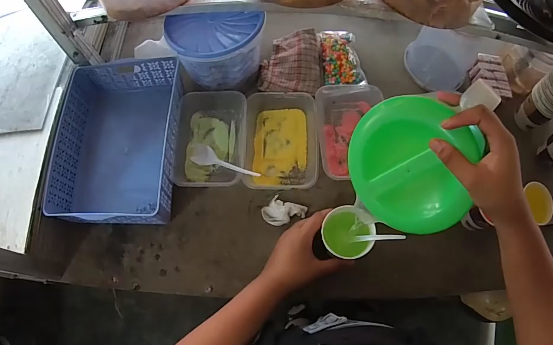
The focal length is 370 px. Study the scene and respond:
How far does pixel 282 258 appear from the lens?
19.75 inches

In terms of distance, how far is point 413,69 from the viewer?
0.67 m

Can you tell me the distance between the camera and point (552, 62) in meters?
0.59

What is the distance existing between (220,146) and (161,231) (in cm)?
17.8

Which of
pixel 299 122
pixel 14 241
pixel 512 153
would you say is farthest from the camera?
pixel 299 122

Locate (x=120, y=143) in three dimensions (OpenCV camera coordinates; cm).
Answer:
(-29.5, -5.8, 64.5)

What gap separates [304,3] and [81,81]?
0.43 meters

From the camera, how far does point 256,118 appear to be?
2.132ft

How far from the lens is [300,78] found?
25.84 inches

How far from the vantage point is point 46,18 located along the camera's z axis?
17.51 inches

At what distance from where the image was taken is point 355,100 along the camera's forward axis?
651 mm

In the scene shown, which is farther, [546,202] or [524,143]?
[524,143]

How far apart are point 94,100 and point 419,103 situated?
0.59 meters

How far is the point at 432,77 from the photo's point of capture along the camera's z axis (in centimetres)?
66.2

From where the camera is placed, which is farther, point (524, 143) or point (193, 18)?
point (524, 143)

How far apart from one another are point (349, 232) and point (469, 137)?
0.742 ft

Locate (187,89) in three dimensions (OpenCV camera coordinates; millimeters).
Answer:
(-169, -159, 671)

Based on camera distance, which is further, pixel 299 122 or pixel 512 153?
pixel 299 122

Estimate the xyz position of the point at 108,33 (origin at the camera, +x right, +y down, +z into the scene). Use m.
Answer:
(-0.368, -0.312, 0.699)

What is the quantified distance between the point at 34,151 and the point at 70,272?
0.22 meters

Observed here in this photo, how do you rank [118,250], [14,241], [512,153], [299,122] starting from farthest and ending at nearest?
[299,122], [118,250], [14,241], [512,153]

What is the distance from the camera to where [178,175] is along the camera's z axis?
0.61 metres

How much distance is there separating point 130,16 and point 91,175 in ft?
0.97
